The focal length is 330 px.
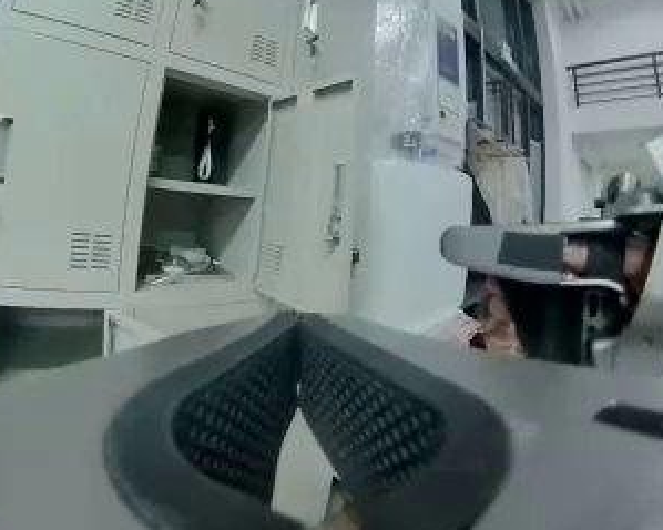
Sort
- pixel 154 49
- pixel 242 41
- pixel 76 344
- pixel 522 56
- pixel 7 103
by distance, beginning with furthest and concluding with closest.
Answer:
pixel 522 56 → pixel 76 344 → pixel 242 41 → pixel 154 49 → pixel 7 103

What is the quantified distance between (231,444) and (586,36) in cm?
724.8

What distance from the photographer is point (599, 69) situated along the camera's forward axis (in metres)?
4.286

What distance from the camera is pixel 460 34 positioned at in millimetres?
1981

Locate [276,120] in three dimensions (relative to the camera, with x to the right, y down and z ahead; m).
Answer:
(-0.118, -0.305, 0.664)

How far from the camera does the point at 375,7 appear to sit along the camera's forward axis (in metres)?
0.809

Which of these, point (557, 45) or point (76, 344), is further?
point (557, 45)

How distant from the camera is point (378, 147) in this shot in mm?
947

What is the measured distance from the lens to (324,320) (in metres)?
0.113

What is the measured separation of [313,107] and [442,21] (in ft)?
6.420

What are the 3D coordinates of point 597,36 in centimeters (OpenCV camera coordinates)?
(480.1, -344.9, 410.9)

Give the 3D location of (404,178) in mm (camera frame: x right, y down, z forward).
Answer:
(214, -239, 936)

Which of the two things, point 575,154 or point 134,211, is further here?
point 575,154

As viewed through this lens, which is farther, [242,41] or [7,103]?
[242,41]

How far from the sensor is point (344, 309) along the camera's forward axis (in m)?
0.565

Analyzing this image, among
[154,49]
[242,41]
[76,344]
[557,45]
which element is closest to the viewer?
[154,49]

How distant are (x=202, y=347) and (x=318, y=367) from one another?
36 mm

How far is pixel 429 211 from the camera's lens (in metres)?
1.045

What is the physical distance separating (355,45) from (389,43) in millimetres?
251

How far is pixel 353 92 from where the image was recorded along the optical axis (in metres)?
0.497

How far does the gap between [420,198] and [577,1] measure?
6392 millimetres

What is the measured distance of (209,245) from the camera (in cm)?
94.0

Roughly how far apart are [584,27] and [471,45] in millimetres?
4005
